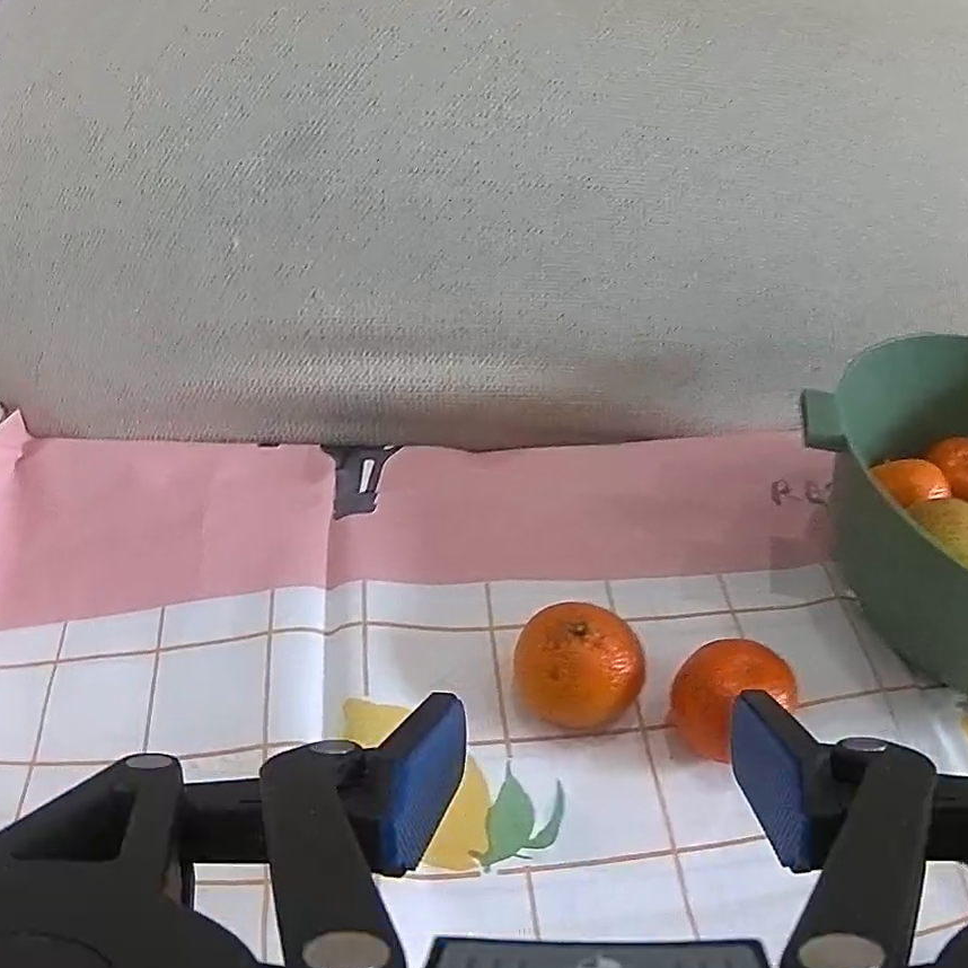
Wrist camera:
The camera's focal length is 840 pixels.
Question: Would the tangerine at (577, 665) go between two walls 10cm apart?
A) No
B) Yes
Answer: B

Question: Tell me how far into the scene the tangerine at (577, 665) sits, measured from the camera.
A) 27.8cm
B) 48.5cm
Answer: A

